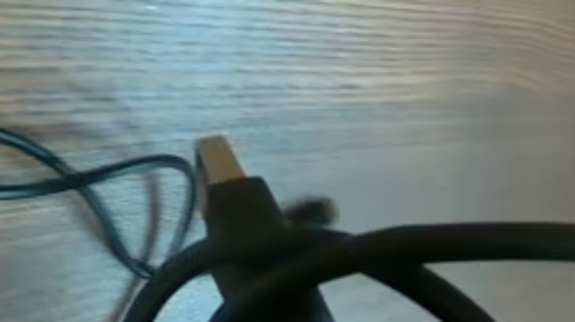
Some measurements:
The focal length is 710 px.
Q1. Which is the far one, the surface at column 458, row 133 or the surface at column 314, row 62?
A1. The surface at column 458, row 133

Q2. Which is the far one, the surface at column 83, row 320 or the surface at column 321, row 129?
A2. The surface at column 321, row 129

Q3. Which is the far one, the surface at column 218, row 25 or the surface at column 414, row 316?
A3. The surface at column 414, row 316

Q4. Depth estimate for the surface at column 432, row 88, please. Round it.
A4. 30 cm

Q5. How long would a straight line from the surface at column 314, row 62 to the surface at column 321, row 129 be? Round it.
A5. 3 cm

Q6. The surface at column 83, row 320 is how far from the surface at column 458, row 133? Round it.
A6. 19 cm

Q7. If I drew a straight line from the surface at column 414, row 316 to the surface at column 218, row 25, how long would it be? Round it.
A7. 20 cm

